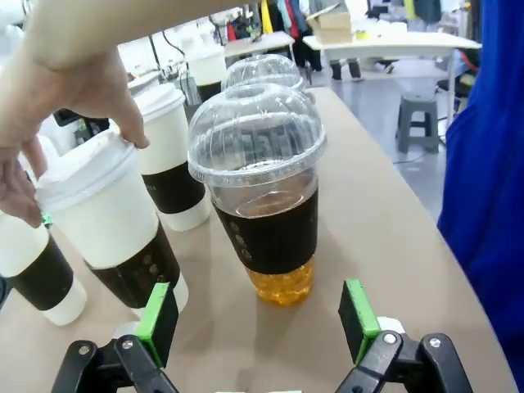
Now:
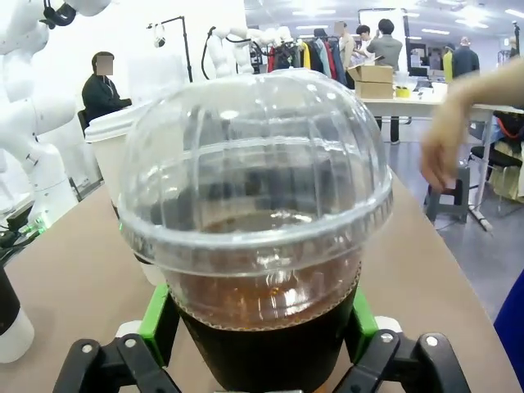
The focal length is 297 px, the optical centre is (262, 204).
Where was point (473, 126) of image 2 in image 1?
[439, 60]
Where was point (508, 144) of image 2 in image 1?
[473, 76]
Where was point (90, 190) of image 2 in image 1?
hidden
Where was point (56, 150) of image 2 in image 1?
[49, 140]
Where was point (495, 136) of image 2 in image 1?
[460, 69]
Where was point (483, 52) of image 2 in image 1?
out of view
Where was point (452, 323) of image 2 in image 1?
[402, 229]
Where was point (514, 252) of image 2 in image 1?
hidden
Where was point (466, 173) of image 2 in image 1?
[433, 106]
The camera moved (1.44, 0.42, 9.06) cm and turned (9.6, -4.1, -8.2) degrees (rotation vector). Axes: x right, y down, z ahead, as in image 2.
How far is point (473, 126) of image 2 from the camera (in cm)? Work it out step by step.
Same point in image 1: (439, 60)
Lens distortion: too large to triangulate
Depth by eye ≈ 379.7 cm
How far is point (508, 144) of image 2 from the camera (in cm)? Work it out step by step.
Same point in image 1: (473, 76)
Lens distortion: too large to triangulate
Depth by eye ≈ 194.5 cm
